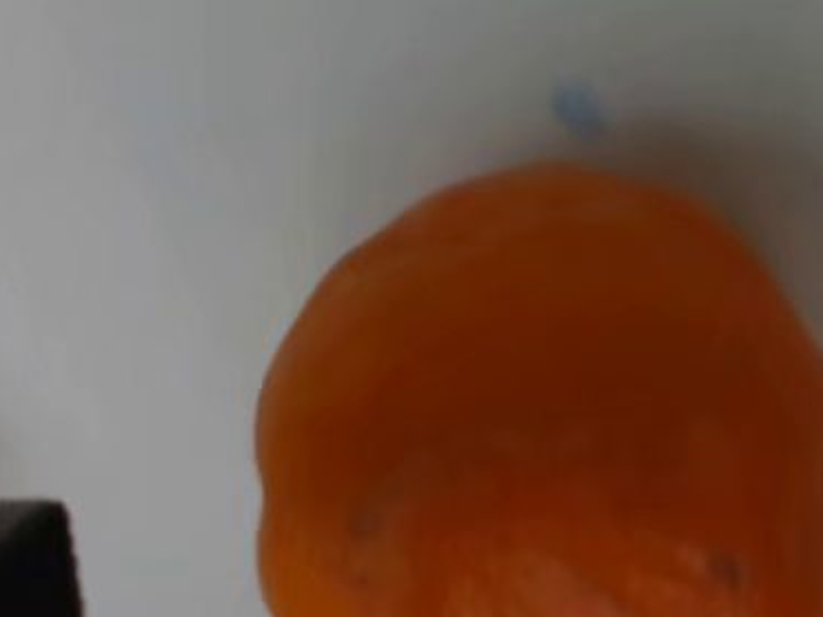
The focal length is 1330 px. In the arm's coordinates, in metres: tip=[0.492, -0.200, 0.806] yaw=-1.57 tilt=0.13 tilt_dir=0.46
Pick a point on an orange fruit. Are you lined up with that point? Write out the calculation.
Orange fruit: pixel (557, 431)
Spot straight below the gripper: (601, 449)
Gap right in the picture ≈ -0.005 m
Gap up in the picture ≈ 0.002 m
Picture right, in the arm's axes = (cos(yaw), sin(yaw)) = (cos(-1.57), sin(-1.57)) = (0.001, -1.000)
Picture up, in the arm's axes = (-sin(yaw), cos(yaw)) = (1.000, 0.001)
Move = gap right * picture right + gap up * picture up = -0.005 * (0.001, -1.000) + 0.002 * (1.000, 0.001) = (0.002, 0.005) m
New position = tip + move = (0.492, -0.200) + (0.002, 0.005) = (0.494, -0.195) m
Length of the move = sqrt(0.002^2 + 0.005^2) = 0.005 m
Lined up (within 0.02 m)? 0.005 < 0.02, so yes
